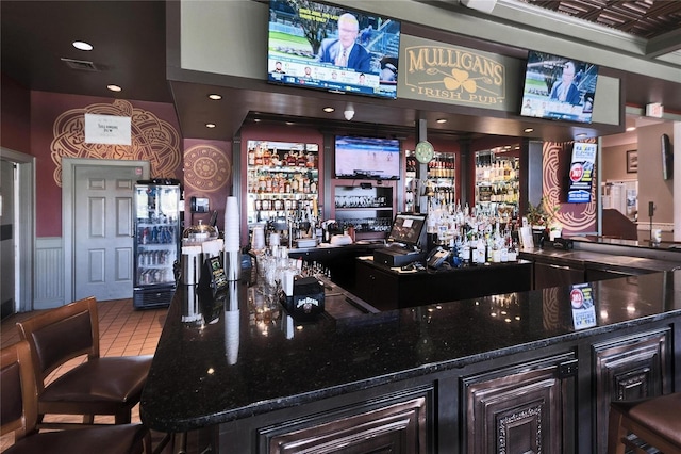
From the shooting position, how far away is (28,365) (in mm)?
1293

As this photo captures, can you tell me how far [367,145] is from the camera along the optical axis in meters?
6.14

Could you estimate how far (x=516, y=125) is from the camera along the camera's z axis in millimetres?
4285

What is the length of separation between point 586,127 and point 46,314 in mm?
5426

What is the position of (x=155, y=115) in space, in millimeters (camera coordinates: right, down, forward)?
(-2920, -1759, 5805)

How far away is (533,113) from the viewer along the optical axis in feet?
12.9

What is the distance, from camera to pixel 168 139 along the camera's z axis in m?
5.91

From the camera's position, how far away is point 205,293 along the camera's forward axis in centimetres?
212

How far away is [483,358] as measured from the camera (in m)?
1.20

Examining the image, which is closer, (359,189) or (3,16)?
(3,16)

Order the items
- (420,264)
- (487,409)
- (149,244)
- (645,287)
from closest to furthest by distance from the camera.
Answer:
(487,409) → (645,287) → (420,264) → (149,244)

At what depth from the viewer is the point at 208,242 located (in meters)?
2.32

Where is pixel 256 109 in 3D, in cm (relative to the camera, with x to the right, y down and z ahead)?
(-83, -117, 366)

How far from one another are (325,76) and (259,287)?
1761 millimetres

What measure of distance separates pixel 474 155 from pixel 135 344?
624 cm

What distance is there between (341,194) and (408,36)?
10.4 ft

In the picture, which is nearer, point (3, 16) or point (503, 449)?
point (503, 449)

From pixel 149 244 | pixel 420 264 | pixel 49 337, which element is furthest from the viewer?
pixel 149 244

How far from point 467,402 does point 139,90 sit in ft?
18.4

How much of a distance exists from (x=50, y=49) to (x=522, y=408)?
5.14 meters

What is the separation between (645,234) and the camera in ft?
25.8

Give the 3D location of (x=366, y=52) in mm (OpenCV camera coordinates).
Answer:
(216, -1442, 3041)

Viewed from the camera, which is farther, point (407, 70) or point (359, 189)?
point (359, 189)
